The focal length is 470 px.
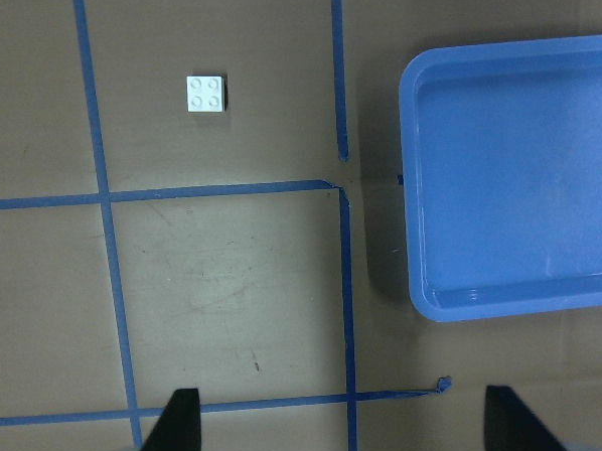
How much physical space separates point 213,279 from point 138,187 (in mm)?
121

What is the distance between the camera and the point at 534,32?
0.453 meters

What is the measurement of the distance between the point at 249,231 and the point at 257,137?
3.77 inches

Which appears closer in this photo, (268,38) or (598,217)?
(268,38)

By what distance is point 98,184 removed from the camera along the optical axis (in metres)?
0.470

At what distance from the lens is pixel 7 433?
519 millimetres

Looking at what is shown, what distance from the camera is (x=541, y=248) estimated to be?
49.3 cm

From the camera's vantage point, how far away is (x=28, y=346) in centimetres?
50.0

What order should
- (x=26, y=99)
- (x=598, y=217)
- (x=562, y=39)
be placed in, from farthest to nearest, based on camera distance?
(x=598, y=217)
(x=26, y=99)
(x=562, y=39)

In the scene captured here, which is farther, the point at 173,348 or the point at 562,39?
the point at 173,348

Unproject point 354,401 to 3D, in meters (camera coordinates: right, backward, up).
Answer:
(0.060, -0.522, -0.197)

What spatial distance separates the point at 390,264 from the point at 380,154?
0.381 ft

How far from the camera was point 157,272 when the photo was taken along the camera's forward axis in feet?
1.605

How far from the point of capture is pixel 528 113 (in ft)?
1.528

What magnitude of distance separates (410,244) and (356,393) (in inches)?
7.33

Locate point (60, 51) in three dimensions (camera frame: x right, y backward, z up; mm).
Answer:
(-228, -446, 165)

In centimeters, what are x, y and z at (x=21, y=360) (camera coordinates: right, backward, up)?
(-29.9, -50.3, -14.5)

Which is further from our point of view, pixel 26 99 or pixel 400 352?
pixel 400 352

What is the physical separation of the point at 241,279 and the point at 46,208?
0.679ft

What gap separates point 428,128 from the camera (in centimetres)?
46.6

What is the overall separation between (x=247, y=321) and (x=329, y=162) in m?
0.190

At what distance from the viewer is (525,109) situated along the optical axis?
18.31 inches

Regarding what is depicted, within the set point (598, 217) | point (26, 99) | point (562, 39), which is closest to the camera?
point (562, 39)
